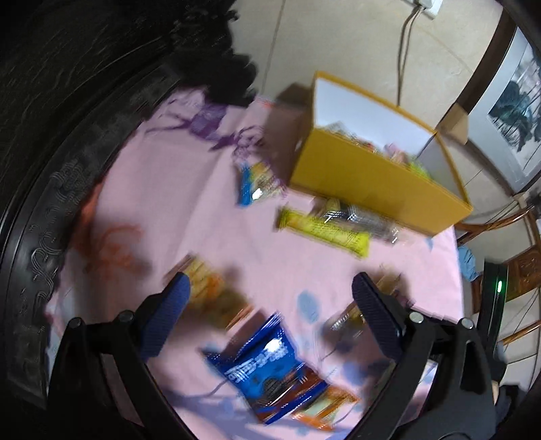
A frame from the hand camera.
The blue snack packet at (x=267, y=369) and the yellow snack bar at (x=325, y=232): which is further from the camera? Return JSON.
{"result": "yellow snack bar"}
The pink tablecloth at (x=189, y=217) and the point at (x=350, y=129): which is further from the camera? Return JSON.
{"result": "point at (x=350, y=129)"}
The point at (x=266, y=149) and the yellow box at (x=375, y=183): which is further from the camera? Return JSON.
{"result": "point at (x=266, y=149)"}
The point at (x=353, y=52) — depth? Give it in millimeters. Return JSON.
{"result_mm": 319}
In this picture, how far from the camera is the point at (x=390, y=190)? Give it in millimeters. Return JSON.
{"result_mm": 259}
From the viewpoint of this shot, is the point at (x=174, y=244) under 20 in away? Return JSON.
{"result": true}
